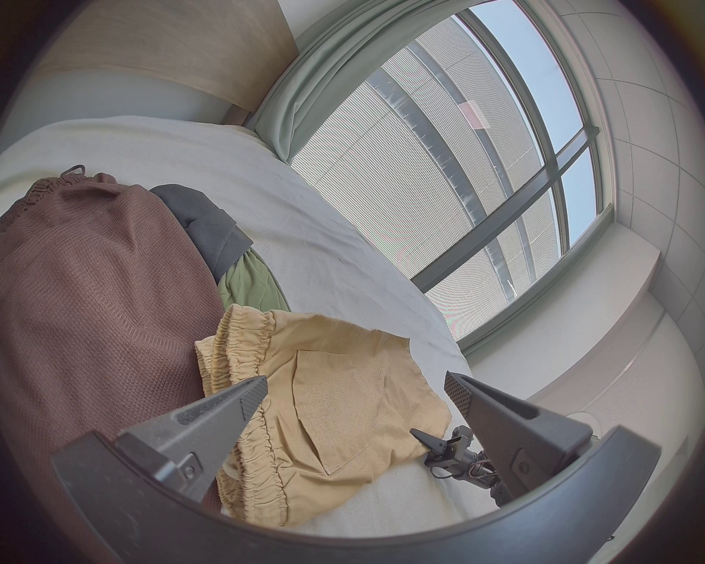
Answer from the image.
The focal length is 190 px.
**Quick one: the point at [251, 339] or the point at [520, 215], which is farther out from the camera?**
the point at [520, 215]

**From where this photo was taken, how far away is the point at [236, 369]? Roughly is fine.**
4 inches

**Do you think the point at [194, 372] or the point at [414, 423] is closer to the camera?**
the point at [194, 372]

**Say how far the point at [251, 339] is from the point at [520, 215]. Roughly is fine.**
71 inches

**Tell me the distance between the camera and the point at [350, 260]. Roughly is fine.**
25 inches

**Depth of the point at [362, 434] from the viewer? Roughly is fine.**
7 inches

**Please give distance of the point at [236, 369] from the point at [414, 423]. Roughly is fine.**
13 inches

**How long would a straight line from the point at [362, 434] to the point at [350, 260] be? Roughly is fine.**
20 inches

